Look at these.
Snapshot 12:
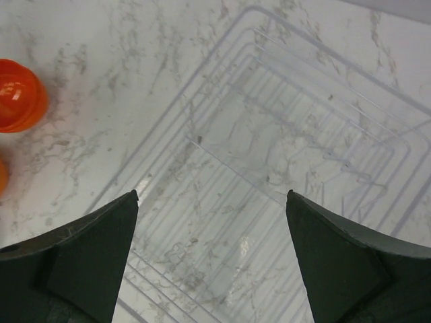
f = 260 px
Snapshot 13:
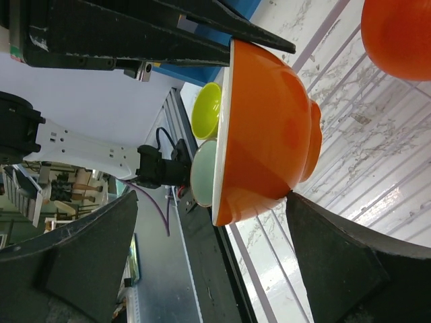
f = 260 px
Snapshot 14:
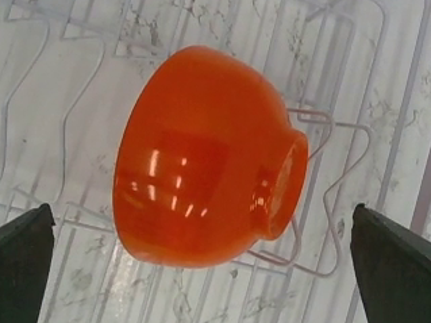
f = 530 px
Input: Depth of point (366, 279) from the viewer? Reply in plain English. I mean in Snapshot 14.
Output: As far as I can tell, point (366, 279) is 13.7cm from the camera.
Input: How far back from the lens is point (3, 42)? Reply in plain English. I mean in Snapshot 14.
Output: Along the camera's viewing axis, point (3, 42) is 30.3cm out.
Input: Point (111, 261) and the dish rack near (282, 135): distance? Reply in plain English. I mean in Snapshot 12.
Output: A string stretched from point (111, 261) to the dish rack near (282, 135) would measure 36.4cm.
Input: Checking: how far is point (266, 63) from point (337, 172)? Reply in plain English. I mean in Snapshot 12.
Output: Point (266, 63) and point (337, 172) sit about 21.6cm from each other.
